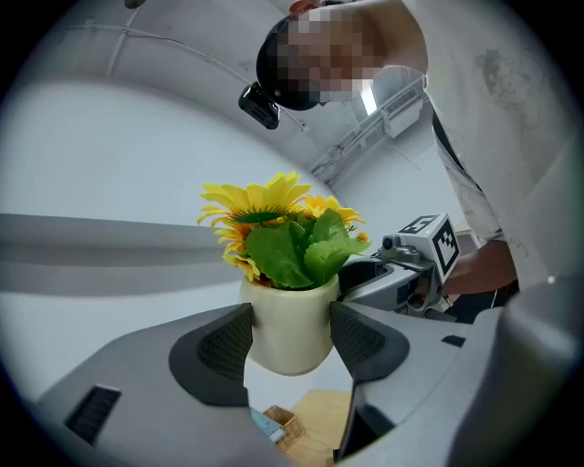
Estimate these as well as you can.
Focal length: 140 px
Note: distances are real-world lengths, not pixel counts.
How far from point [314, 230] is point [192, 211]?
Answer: Roughly 0.45 m in a straight line.
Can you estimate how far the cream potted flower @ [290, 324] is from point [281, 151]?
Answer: I'd say 2.23 m.
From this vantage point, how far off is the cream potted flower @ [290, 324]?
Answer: About 0.09 m.
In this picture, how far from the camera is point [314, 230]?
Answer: Estimated at 0.10 m.
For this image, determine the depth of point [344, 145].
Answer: 2.15 m from the camera.
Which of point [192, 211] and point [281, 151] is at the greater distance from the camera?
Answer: It's point [281, 151].
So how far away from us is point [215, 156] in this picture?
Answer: 0.65 m, roughly.
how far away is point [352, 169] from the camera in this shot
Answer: Depth: 2.85 m.
